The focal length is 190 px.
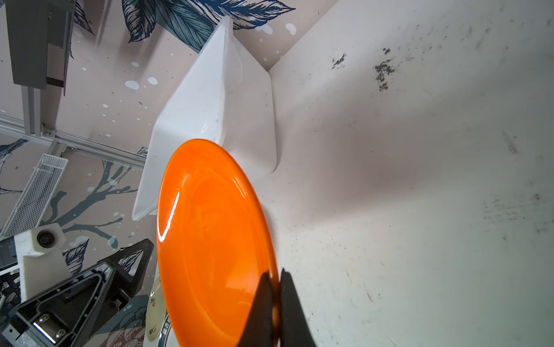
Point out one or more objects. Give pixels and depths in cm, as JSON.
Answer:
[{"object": "orange plate", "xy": [210, 240], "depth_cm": 15.6}]

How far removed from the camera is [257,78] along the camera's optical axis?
403 millimetres

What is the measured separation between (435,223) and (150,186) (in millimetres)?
624

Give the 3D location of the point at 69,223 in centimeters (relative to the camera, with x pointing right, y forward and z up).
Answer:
(-66.2, 62.0, -15.9)

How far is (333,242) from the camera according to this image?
0.863 feet

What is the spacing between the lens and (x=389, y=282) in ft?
0.683

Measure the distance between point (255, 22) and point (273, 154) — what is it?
289 millimetres

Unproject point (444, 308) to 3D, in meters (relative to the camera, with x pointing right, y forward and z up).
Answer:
(0.152, 0.175, -0.117)

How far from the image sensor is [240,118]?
310 mm

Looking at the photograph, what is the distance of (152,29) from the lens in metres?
0.432

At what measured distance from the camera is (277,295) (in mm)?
80

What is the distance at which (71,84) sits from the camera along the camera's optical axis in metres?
0.524

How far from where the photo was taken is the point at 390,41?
0.929ft

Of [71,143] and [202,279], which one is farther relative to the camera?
[71,143]

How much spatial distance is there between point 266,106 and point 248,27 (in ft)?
0.618

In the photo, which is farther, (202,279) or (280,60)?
(280,60)

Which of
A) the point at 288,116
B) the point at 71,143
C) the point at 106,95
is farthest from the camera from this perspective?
the point at 71,143

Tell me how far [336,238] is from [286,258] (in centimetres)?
9.2
